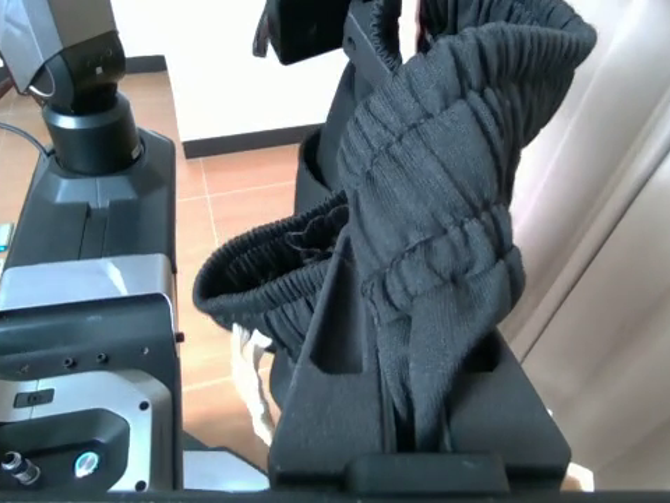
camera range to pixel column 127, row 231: 471 millimetres
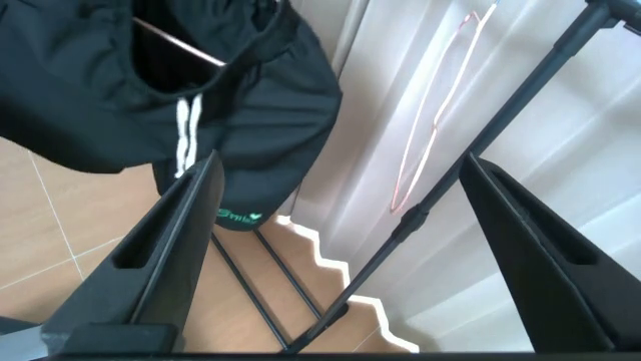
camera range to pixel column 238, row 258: 1257 millimetres
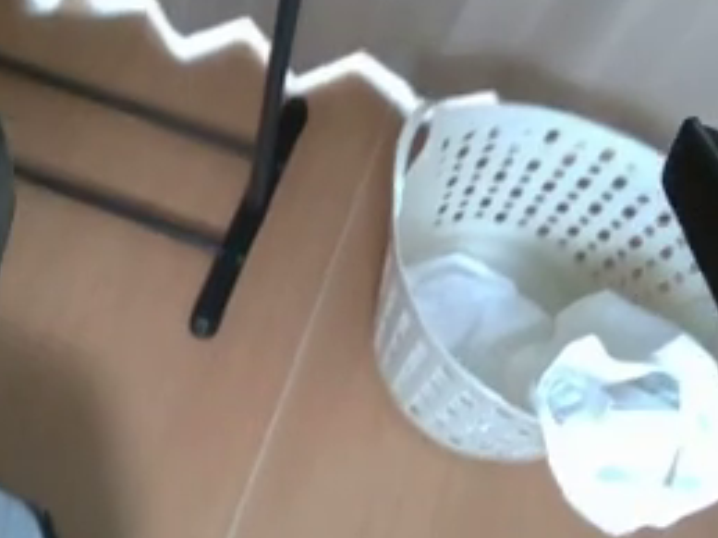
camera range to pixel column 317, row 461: 1188 millimetres
